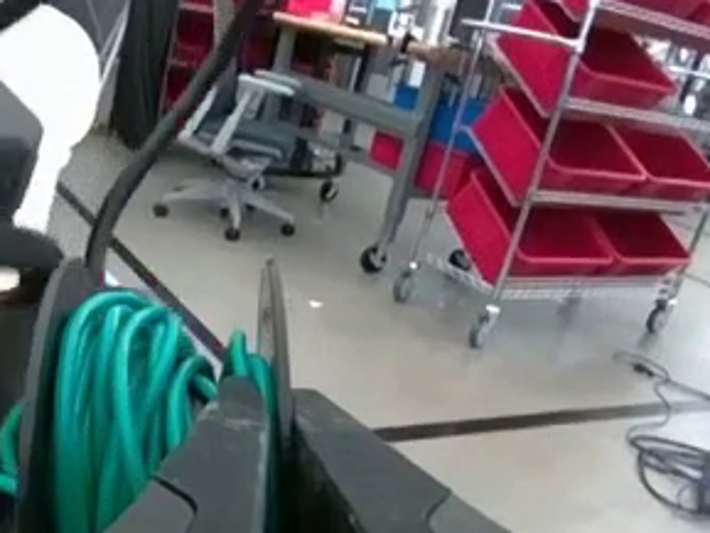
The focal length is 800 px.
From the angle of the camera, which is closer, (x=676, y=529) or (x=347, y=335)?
(x=676, y=529)

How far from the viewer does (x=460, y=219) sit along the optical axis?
3288mm

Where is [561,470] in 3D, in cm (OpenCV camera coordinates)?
(56.0, 57.5, 236.9)

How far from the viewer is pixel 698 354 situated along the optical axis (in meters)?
3.692

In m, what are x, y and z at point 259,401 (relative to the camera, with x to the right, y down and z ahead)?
(-0.012, 0.017, 0.097)

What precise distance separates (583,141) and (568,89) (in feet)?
1.189

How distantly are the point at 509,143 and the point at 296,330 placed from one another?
106.2cm

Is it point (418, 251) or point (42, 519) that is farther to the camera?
point (418, 251)

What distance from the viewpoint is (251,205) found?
3.688 m

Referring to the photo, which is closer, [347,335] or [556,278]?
[347,335]

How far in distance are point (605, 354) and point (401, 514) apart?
3.486 metres

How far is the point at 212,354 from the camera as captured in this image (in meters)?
2.505

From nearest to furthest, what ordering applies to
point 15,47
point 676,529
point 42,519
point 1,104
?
point 42,519 → point 1,104 → point 15,47 → point 676,529

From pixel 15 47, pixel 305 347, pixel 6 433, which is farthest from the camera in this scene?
pixel 305 347

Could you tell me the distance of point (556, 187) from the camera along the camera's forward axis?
3064 millimetres

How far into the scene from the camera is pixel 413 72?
12.151ft

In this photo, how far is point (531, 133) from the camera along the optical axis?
3016 mm

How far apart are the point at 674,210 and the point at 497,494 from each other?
6.234 feet

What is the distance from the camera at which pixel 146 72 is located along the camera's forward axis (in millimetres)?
4362

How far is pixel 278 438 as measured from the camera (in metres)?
0.092

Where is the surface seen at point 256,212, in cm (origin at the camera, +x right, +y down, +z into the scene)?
(-51.1, -27.2, 400.1)

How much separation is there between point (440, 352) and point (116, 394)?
288.3 centimetres

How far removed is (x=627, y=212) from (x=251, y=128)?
64.78 inches
